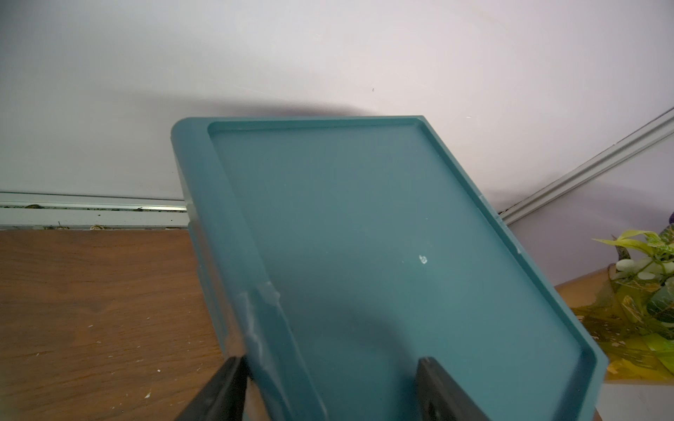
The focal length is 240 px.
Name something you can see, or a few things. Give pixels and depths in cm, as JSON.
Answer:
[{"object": "drawer chest", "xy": [365, 237], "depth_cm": 12.5}, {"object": "wall", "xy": [328, 54], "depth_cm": 21.5}]

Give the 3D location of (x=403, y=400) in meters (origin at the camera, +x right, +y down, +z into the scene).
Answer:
(0.027, 0.068, 0.095)

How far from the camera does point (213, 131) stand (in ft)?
0.39

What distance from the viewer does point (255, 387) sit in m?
0.08

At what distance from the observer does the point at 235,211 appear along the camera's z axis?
97mm

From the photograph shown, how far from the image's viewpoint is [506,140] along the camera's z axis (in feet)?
1.26

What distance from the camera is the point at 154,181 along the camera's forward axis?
282mm

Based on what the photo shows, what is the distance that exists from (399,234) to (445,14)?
0.673 feet

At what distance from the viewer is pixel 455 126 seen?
33.3cm

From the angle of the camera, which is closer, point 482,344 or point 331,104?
point 482,344

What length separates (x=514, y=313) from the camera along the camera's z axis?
0.14m

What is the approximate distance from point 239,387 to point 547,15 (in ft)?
1.24

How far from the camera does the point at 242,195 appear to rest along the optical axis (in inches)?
4.29

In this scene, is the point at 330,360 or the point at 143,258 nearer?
the point at 330,360

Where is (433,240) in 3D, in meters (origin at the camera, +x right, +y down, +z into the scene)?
(0.060, 0.012, 0.146)

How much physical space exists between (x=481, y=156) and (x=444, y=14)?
258mm

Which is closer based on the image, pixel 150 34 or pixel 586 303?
pixel 150 34

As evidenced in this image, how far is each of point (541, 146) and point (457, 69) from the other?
0.919 ft
